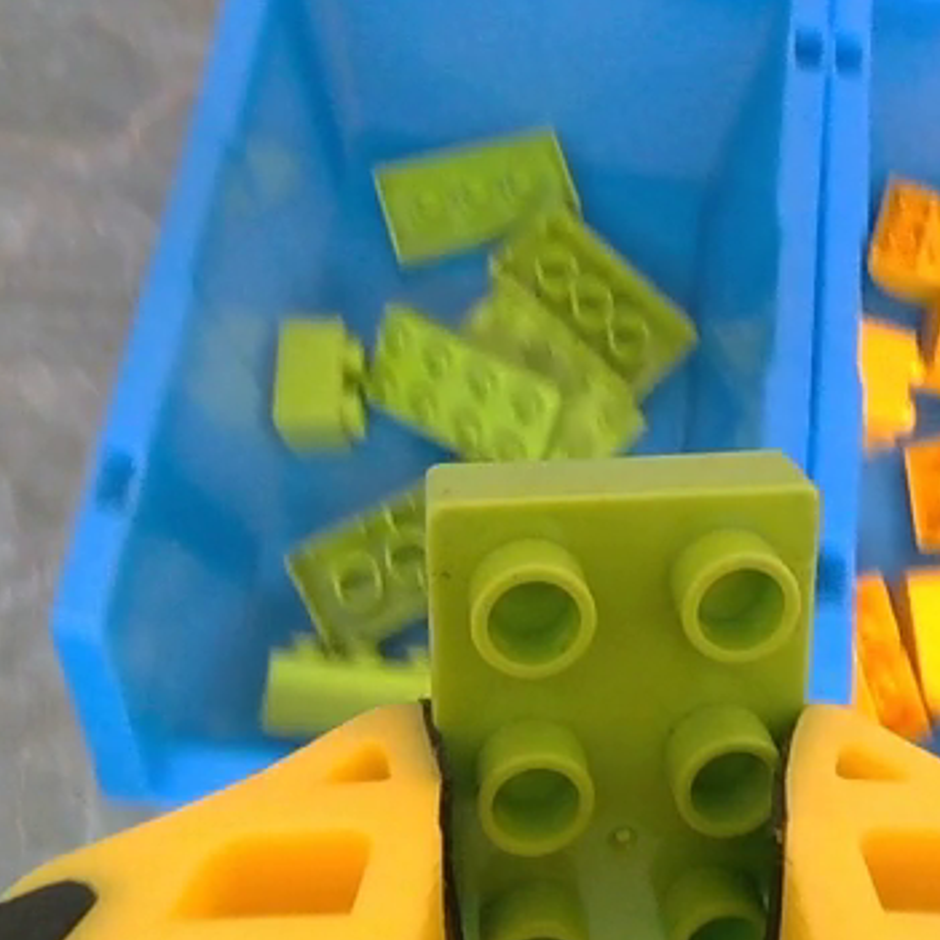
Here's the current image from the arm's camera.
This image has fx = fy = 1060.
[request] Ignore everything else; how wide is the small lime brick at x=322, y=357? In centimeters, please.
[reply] 2.5
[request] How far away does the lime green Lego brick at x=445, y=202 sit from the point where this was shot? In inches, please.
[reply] 13.8
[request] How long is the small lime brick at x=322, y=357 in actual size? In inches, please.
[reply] 1.5
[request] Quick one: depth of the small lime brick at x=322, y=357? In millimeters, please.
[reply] 311
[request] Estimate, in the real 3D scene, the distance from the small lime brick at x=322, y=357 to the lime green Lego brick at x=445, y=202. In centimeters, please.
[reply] 7.2
